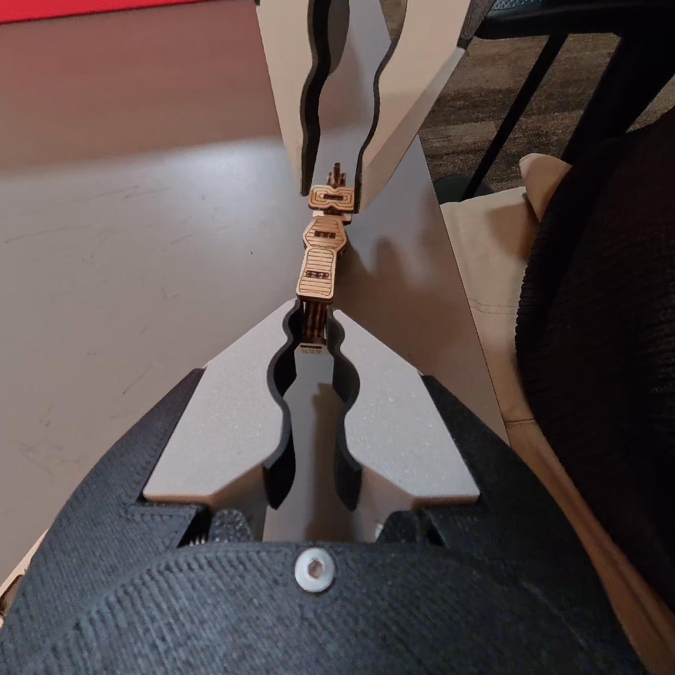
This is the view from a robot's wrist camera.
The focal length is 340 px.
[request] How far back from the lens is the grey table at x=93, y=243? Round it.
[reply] around 0.19 m
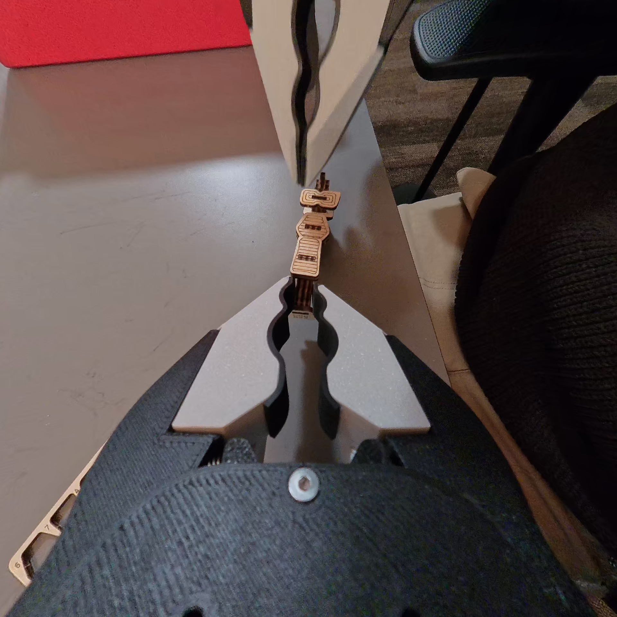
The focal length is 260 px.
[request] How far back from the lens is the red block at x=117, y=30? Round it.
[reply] around 0.23 m
